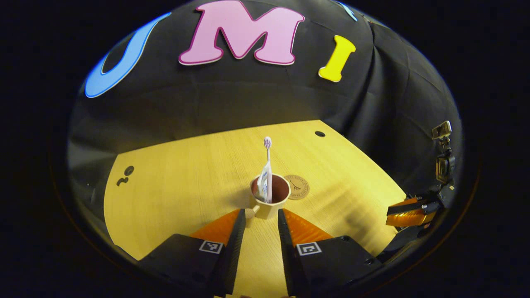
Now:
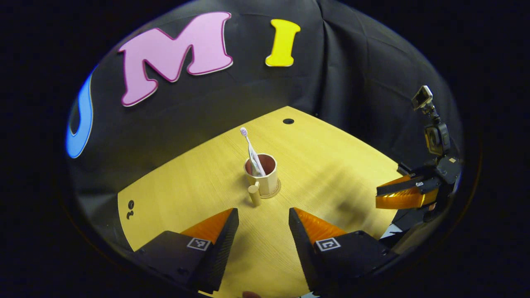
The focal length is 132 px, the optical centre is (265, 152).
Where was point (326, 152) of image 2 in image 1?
[350, 169]
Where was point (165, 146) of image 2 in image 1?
[195, 120]
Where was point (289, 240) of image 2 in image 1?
hidden
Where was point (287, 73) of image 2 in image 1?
[332, 88]
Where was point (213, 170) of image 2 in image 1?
[240, 158]
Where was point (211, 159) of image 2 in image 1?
[239, 147]
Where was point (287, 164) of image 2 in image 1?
[315, 171]
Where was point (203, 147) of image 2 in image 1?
[233, 134]
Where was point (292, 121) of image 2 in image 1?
[323, 134]
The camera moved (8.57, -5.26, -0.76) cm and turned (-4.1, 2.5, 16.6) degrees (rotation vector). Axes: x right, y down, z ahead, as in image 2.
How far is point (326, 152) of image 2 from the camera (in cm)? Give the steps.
Same point in image 1: (350, 169)
Lens distortion: too large to triangulate
Depth ~ 45.7 cm
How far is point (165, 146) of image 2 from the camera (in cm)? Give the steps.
Same point in image 1: (195, 120)
Lens distortion: too large to triangulate
Depth ~ 39.6 cm
